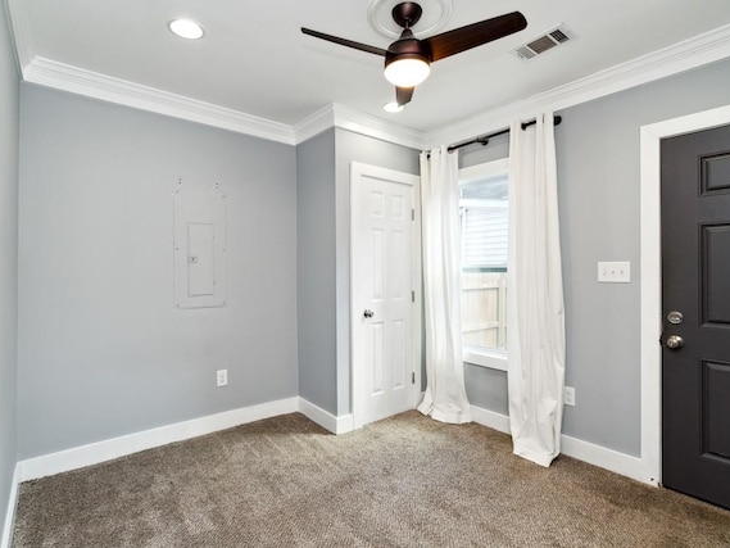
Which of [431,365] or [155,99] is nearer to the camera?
[155,99]

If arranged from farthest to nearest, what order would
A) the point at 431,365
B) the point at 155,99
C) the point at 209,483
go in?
1. the point at 431,365
2. the point at 155,99
3. the point at 209,483

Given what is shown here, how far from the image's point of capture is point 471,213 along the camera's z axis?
3.51m

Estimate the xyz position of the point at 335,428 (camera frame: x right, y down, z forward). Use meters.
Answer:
(-0.23, 1.21, 3.06)

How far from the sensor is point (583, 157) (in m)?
2.65

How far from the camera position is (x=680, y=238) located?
229 cm

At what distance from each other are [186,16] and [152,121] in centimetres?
108

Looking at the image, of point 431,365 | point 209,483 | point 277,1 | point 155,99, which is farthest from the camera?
point 431,365

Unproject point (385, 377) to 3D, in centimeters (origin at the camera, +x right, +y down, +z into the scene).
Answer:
(18, 90, 338)

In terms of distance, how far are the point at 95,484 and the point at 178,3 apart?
2.68 meters

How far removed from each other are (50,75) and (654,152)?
3703 millimetres

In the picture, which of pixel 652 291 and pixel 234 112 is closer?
pixel 652 291

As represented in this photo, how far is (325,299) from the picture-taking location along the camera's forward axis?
10.5 ft

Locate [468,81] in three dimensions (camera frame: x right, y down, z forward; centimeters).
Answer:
(69, -129, 262)

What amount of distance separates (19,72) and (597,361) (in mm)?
3979

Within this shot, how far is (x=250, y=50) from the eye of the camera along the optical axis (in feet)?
7.34

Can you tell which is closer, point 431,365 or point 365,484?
point 365,484

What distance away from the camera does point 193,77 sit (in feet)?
8.35

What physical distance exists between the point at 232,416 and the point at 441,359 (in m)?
1.81

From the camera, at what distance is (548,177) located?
2.69 metres

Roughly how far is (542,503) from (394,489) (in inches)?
32.0

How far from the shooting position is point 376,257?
3321 mm

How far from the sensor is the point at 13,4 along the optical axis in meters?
1.81
